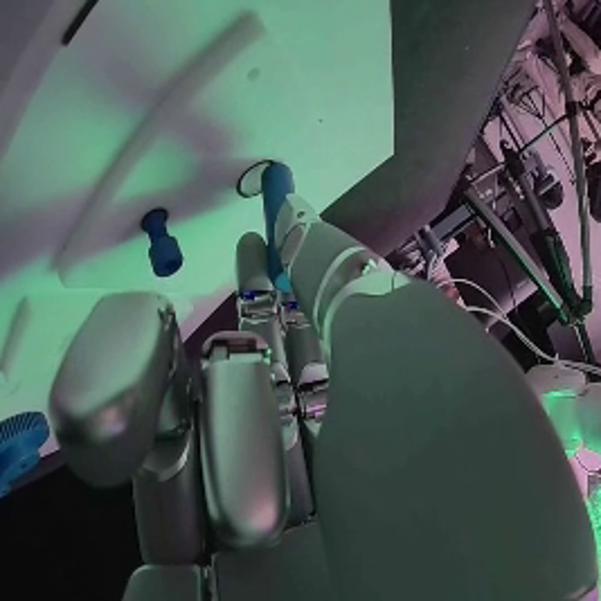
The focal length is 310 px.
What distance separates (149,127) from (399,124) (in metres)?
0.169

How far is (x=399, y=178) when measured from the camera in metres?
0.289

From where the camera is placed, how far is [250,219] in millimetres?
179

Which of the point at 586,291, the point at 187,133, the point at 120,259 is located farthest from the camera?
the point at 586,291

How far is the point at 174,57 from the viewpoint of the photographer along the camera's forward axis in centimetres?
7.9

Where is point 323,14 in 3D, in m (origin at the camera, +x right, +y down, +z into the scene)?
(0.004, -0.084, 0.094)

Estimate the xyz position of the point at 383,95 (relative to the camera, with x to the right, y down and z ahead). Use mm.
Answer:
(44, -96, 157)

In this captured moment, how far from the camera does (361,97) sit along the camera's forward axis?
5.81 inches

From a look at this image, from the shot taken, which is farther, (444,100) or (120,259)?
(444,100)

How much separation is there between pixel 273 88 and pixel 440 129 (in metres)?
0.196

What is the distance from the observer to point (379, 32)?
0.114 meters

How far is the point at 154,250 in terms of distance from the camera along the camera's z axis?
4.58 inches

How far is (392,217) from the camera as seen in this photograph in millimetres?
393

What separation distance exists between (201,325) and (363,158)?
0.608ft

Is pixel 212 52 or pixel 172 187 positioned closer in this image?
pixel 212 52

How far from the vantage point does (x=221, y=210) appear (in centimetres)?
15.2

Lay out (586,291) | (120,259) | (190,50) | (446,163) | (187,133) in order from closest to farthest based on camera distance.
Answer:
1. (190,50)
2. (187,133)
3. (120,259)
4. (446,163)
5. (586,291)

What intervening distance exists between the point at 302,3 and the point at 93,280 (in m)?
0.126

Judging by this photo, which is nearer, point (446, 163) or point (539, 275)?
point (446, 163)

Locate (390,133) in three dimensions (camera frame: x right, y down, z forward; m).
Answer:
(0.061, -0.097, 0.200)

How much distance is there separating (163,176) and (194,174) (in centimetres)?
1.4

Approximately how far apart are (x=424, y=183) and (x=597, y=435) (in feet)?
1.241

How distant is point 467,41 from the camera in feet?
0.478
